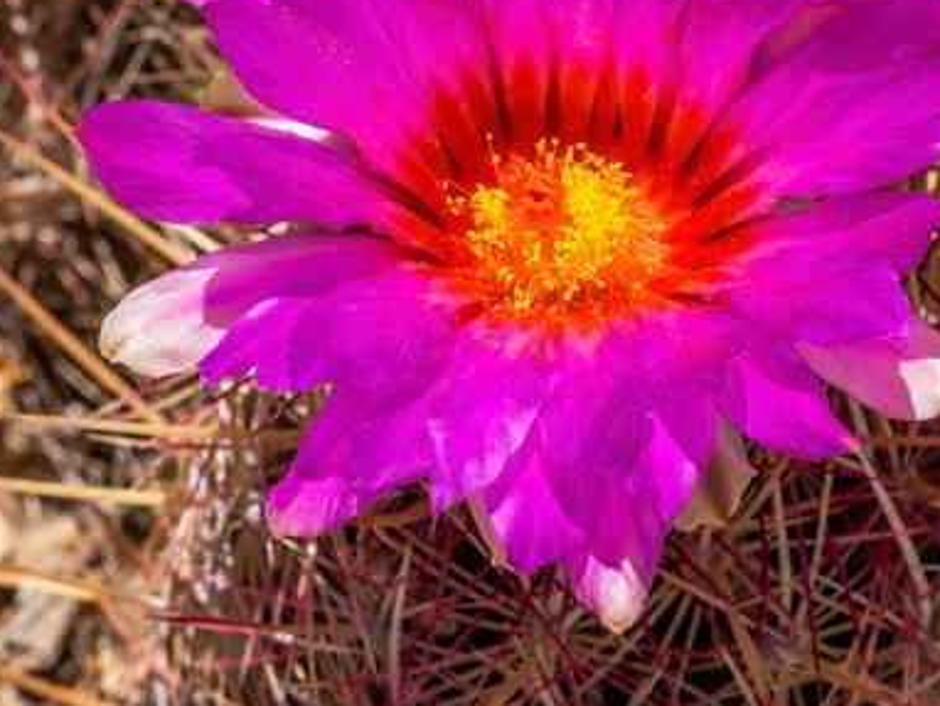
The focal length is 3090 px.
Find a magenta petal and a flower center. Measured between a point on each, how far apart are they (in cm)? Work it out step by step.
Magenta petal: at (879, 84), depth ≈ 24.6 cm
Flower center: at (559, 237), depth ≈ 25.8 cm
Difference in the image plane ≈ 2.8 cm
Depth difference = 25.8 - 24.6 = 1.2 cm
Straight-line distance = √(difference in the image plane² + depth difference²) = √(2.8² + 1.2²) = 3.0 cm
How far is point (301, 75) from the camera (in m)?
0.251
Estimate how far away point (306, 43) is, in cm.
25.1
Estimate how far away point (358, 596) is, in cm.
28.4
